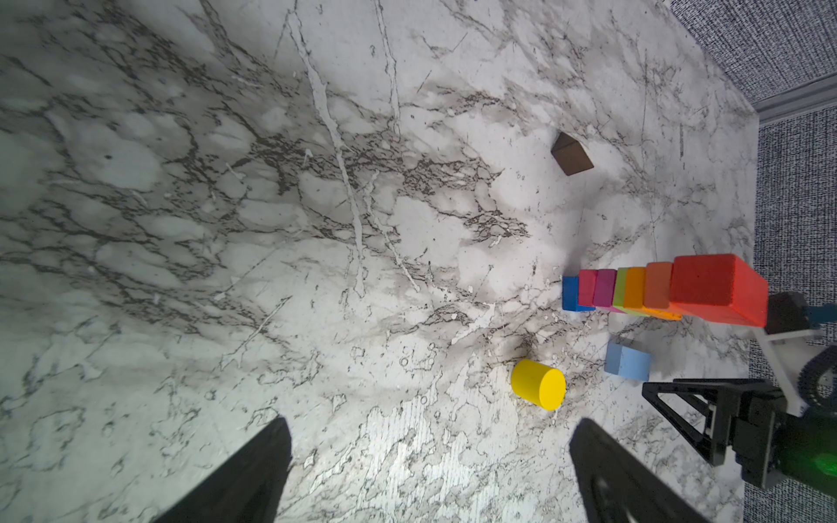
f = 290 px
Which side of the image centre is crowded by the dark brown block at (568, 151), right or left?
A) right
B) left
A)
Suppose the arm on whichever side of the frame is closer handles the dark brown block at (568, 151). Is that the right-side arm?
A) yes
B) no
A)
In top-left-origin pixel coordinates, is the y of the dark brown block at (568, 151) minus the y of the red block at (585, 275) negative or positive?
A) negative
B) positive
A)
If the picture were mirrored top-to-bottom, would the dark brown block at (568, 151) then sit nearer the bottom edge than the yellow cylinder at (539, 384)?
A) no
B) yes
B)
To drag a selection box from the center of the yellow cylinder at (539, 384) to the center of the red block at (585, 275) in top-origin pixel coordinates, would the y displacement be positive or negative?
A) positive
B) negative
B)
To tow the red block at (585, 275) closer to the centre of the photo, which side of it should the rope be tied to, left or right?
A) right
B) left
B)
